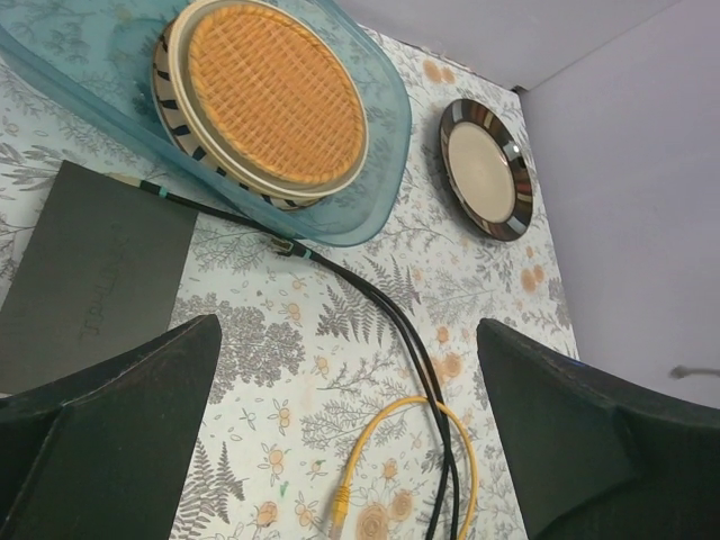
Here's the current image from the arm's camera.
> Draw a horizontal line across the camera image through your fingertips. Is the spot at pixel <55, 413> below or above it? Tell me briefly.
The spot at pixel <55, 413> appears below the fingertips in the camera image.
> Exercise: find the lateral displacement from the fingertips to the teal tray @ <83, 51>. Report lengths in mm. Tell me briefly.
Maybe 219 mm to the left.
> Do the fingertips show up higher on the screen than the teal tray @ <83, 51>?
No.
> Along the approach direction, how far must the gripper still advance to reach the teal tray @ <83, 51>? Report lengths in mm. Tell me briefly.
284 mm ahead.
